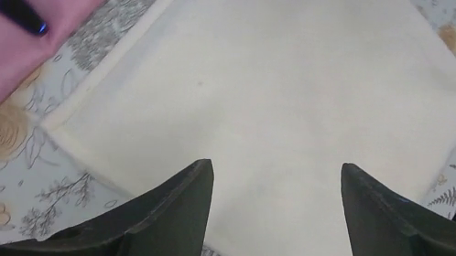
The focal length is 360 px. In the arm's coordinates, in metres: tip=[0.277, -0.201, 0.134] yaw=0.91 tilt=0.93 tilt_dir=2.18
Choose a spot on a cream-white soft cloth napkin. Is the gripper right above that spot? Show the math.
Cream-white soft cloth napkin: pixel (282, 64)
Where the gripper would land: (219, 152)
Gap right in the picture ≈ 0.046 m
Gap up in the picture ≈ 0.064 m
Picture right, in the arm's axes = (cos(yaw), sin(yaw)) = (cos(0.91), sin(0.91)) = (0.614, 0.790)
Picture up, in the arm's axes = (-sin(yaw), cos(yaw)) = (-0.790, 0.614)
Move = gap right * picture right + gap up * picture up = 0.046 * (0.614, 0.790) + 0.064 * (-0.790, 0.614) = (-0.022, 0.076) m
Target = tip + move = (0.277, -0.201) + (-0.022, 0.076) = (0.255, -0.125) m
Distance to move = sqrt((-0.022)^2 + 0.076^2) = 0.079 m
Lined up (within 0.02 m)? 0.079 >= 0.02, so no
